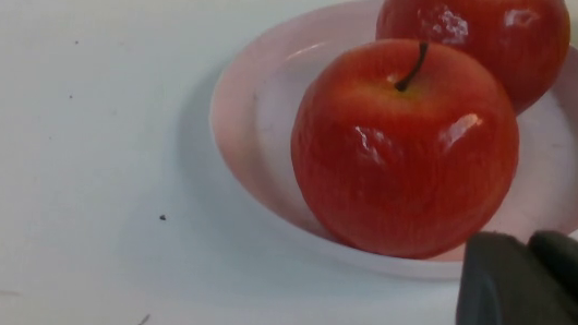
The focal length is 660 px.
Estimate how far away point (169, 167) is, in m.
0.31
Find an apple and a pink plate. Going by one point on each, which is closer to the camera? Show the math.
Apple: at (406, 130), depth ≈ 21.3 cm
Pink plate: at (564, 184), depth ≈ 28.9 cm
Comparison: 21.3 < 28.9
Closer: apple
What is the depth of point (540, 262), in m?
0.10
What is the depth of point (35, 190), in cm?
30.0
